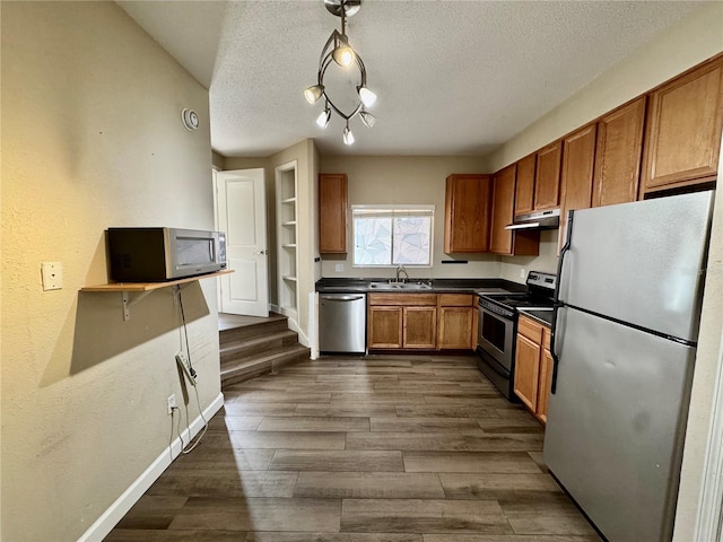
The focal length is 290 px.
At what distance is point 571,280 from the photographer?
66.7 inches

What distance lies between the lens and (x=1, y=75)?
103cm

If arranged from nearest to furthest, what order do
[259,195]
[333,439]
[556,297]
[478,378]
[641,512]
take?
[641,512]
[556,297]
[333,439]
[478,378]
[259,195]

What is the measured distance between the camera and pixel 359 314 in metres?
3.74

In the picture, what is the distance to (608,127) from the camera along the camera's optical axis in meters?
2.02

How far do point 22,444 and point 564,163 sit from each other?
3.65 meters

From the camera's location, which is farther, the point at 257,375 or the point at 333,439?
the point at 257,375

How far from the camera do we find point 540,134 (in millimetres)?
2877

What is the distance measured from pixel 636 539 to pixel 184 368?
2.61 metres

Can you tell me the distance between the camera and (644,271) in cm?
126

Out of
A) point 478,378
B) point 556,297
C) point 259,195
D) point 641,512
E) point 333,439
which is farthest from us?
point 259,195

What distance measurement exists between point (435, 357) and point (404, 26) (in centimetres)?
336

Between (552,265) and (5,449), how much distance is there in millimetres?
3754

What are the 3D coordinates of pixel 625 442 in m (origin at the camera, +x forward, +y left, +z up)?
(1.34, -1.22, -0.79)

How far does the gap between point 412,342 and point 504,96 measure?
2.80m

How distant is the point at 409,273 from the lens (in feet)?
14.1

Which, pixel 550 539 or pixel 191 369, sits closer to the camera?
pixel 550 539

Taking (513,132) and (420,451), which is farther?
(513,132)

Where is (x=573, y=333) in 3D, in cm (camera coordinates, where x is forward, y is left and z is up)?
(167, -121, -36)

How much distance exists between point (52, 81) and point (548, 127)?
3458 millimetres

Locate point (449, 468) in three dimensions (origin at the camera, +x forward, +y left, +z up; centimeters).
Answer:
(191, -57, -129)

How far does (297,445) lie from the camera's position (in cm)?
212

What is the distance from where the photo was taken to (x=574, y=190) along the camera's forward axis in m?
2.31
